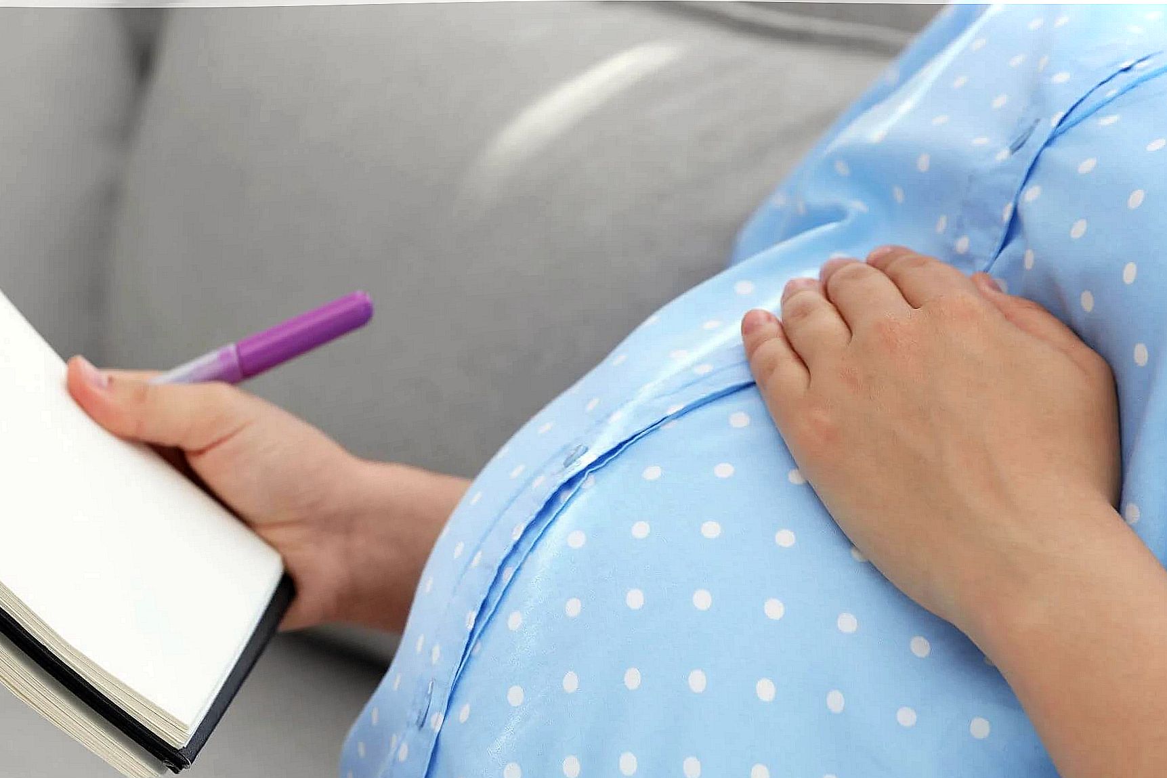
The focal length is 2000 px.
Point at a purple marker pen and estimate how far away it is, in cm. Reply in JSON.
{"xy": [276, 343], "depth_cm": 74.6}
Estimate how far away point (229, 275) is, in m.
0.941
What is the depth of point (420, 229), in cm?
87.0
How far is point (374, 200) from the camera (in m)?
0.886
